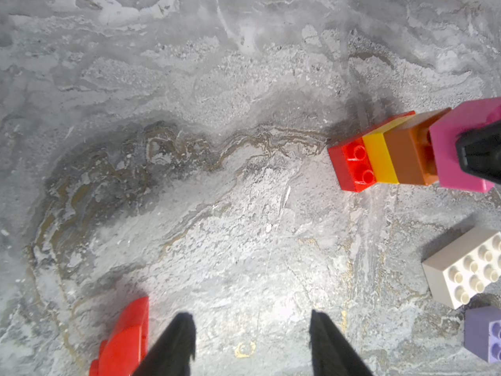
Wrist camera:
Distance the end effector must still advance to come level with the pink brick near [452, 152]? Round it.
Roughly 2in.
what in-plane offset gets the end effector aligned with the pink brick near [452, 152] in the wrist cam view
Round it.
It needs 4in to the right and 2in up.
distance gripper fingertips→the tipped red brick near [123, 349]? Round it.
My estimate: 3in.
